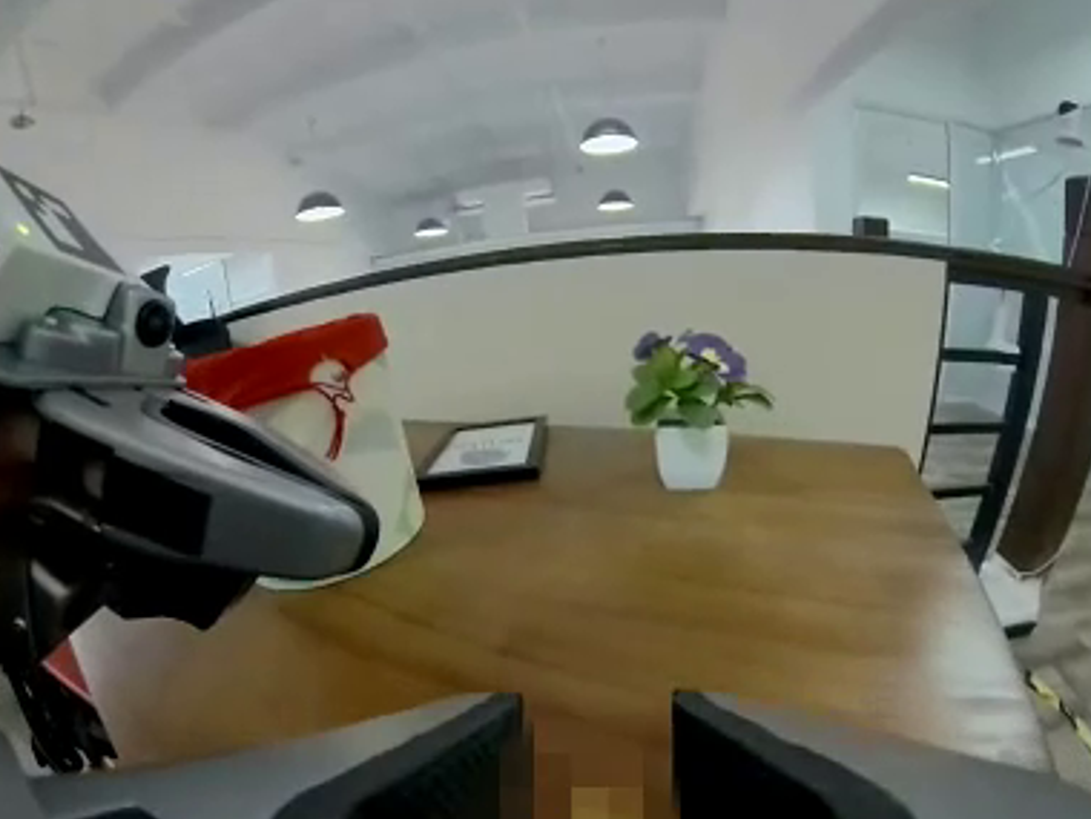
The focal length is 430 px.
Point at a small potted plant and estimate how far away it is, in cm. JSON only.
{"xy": [687, 380], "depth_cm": 34.6}
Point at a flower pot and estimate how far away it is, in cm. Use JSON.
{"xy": [693, 458], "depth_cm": 39.6}
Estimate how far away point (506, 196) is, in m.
5.241
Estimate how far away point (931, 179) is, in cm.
258.3
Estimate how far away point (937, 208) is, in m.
2.663
